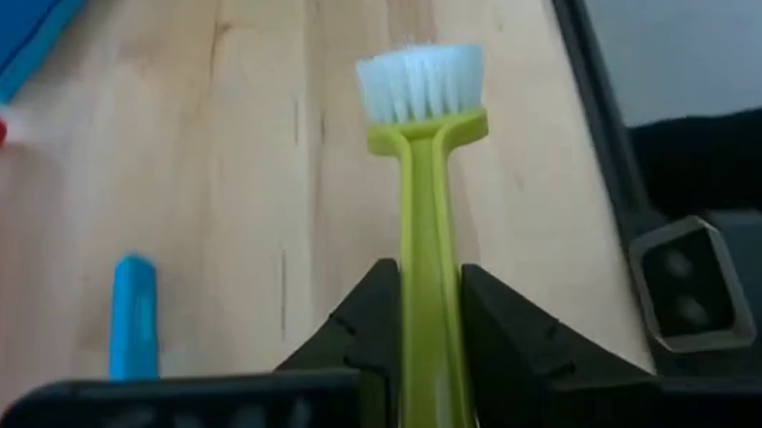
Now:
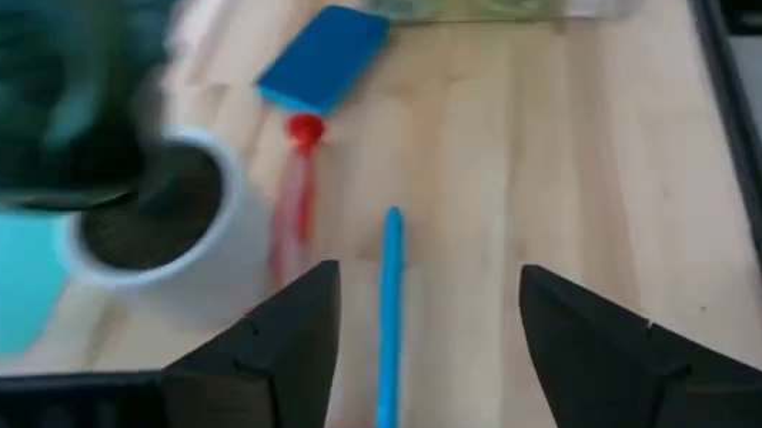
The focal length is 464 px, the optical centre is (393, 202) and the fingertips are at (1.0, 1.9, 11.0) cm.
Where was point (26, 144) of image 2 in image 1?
out of view
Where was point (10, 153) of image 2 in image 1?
out of view
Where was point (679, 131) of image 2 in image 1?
[528, 93]
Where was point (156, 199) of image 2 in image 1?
out of view
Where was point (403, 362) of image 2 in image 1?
out of view
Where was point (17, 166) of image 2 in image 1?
out of view
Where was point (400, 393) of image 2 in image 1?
out of view
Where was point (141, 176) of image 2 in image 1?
out of view
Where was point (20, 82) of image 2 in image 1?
out of view
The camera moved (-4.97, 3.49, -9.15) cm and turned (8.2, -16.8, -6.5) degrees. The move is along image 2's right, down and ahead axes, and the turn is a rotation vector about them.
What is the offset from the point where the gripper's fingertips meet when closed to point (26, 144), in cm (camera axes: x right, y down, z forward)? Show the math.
Match in image 1: out of view, so can't triangulate
Depth by eye ≈ 14.6 cm
Right of the camera ≈ -11.7 cm
Down from the camera ≈ -1.8 cm
Offset = (right, down, depth) − fingertips = (-11.7, -1.8, 14.6) − (1.0, 1.9, 11.0) = (-12.7, -3.7, 3.6) cm
Between the fingers? no
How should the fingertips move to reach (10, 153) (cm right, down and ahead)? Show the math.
Match in image 1: out of view, so can't triangulate
Depth by eye ≈ 14.3 cm
Right of the camera ≈ -12.0 cm
Down from the camera ≈ -1.5 cm
Offset = (right, down, depth) − fingertips = (-12.0, -1.5, 14.3) − (1.0, 1.9, 11.0) = (-13.0, -3.4, 3.3) cm
Between the fingers? no
